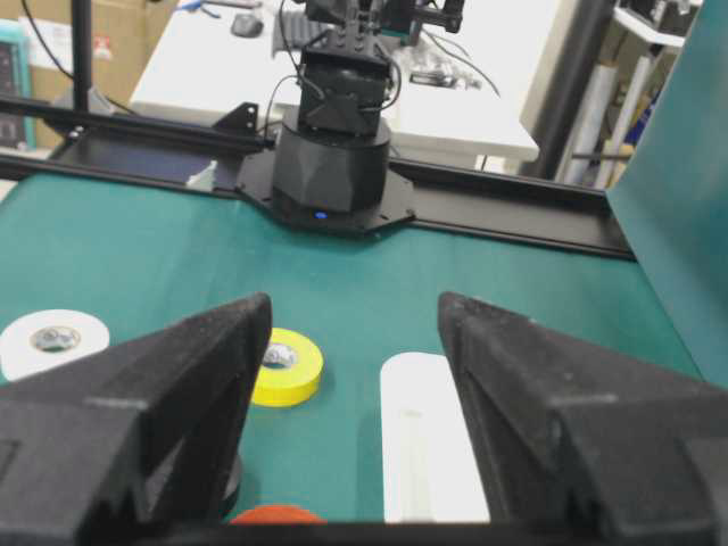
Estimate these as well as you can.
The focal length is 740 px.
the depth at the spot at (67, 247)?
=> Around 694 mm.
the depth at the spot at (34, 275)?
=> Around 647 mm.
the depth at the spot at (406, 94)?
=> Around 1350 mm.
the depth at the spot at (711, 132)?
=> Around 769 mm.
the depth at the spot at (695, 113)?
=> Around 806 mm.
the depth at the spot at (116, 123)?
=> Around 950 mm.
